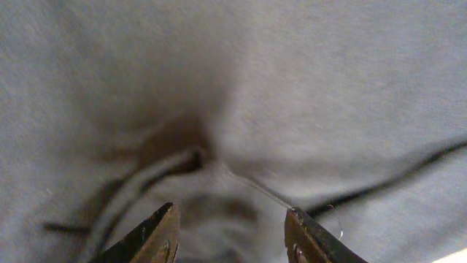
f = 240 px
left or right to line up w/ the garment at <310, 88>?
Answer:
right
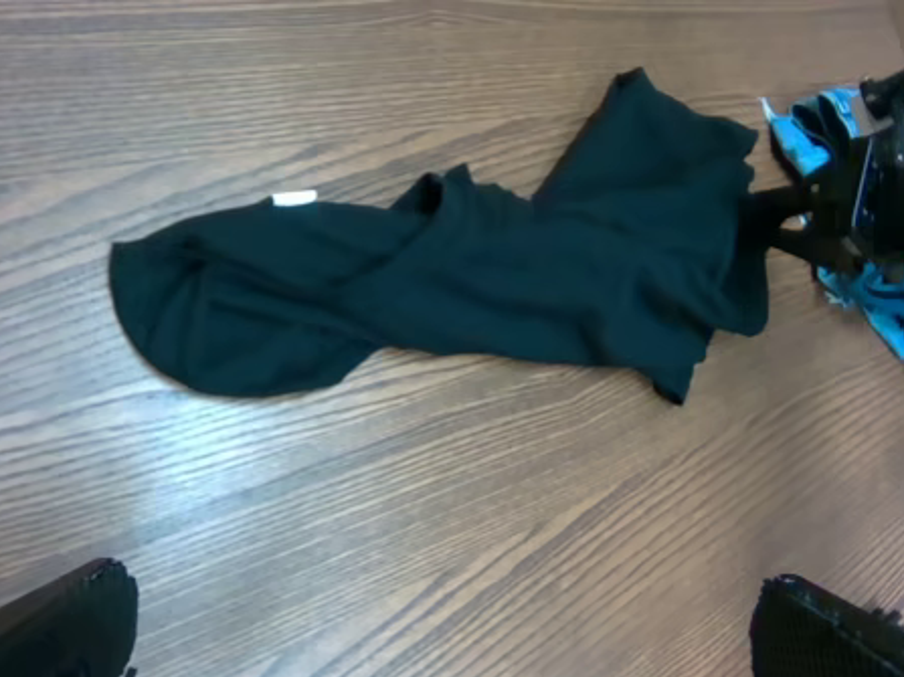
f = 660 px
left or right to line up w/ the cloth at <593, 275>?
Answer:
right
